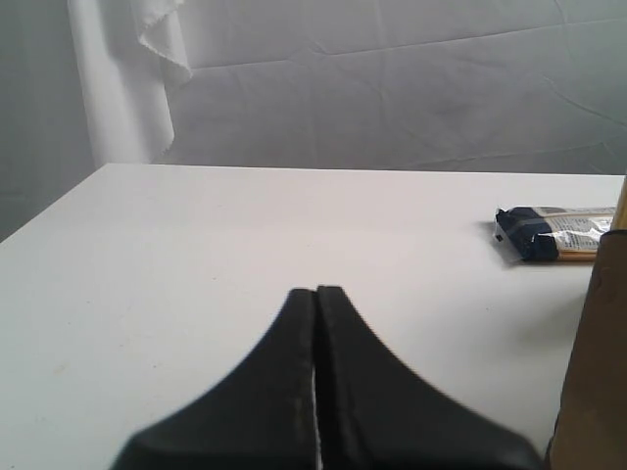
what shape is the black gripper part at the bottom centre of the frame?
roughly triangular, pointing up
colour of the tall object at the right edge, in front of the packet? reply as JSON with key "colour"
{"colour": "brown"}
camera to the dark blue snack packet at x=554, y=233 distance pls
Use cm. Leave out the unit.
45.9
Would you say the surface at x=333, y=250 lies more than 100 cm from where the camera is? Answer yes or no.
No
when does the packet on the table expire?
Can't tell, no expiry date is readable in the photo.
